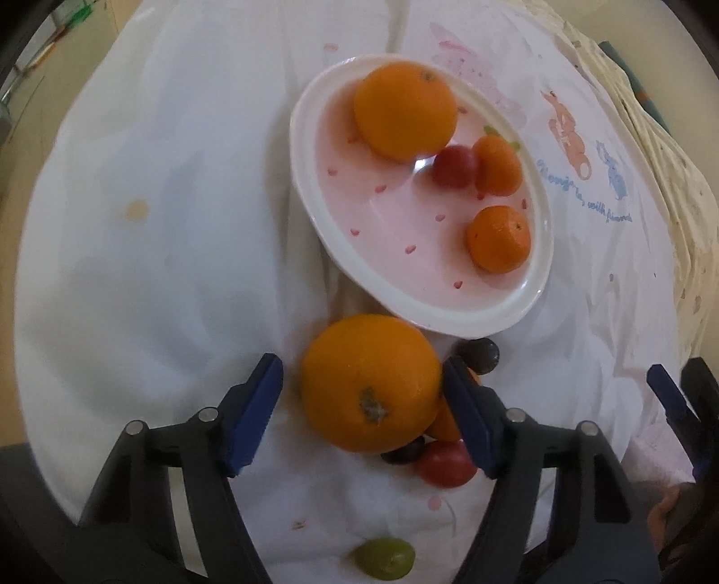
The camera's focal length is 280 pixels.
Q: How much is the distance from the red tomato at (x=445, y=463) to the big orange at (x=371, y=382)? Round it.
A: 3 inches
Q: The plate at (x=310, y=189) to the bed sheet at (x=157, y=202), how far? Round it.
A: 3 inches
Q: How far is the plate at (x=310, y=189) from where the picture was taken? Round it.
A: 5 inches
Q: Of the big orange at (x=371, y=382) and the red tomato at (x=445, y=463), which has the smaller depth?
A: The big orange
